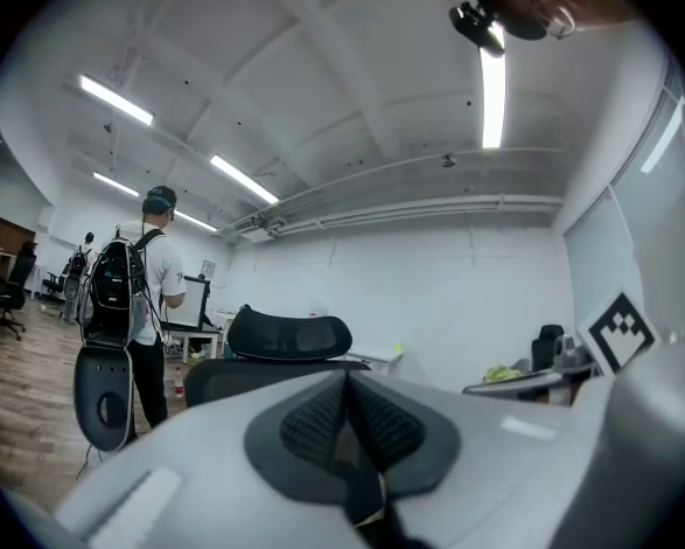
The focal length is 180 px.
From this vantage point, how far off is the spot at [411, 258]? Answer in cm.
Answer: 274.6 centimetres
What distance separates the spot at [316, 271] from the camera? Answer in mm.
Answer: 3575 millimetres
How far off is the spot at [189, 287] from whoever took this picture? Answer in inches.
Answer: 49.4 inches
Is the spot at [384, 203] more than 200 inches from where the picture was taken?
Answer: no
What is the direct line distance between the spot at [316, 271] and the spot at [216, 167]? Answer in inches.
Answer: 115.6 inches
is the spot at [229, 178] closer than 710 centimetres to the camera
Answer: yes
